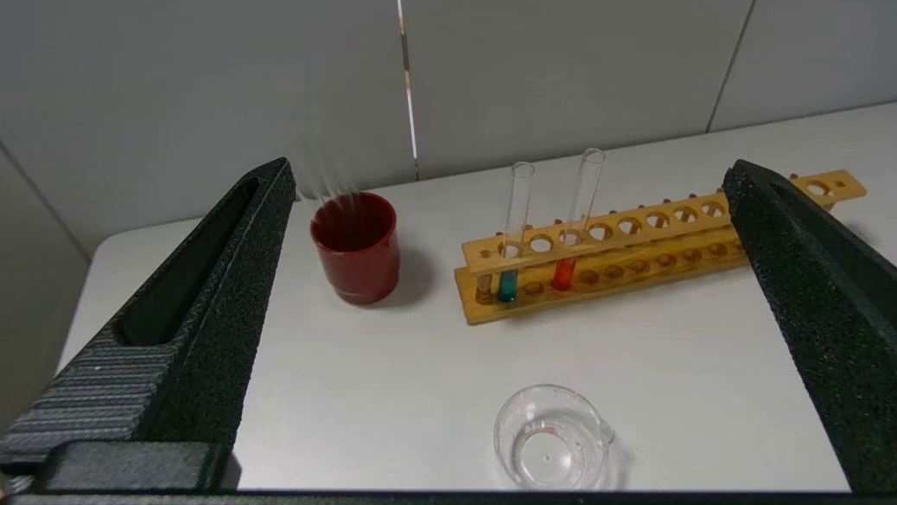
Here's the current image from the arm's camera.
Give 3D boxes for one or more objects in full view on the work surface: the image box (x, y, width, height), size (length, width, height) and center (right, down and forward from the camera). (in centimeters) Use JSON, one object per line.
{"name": "red cup", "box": [310, 192, 90, 113], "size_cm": [8.7, 7.8, 8.1], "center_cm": [-8.8, -0.1, 56.1]}

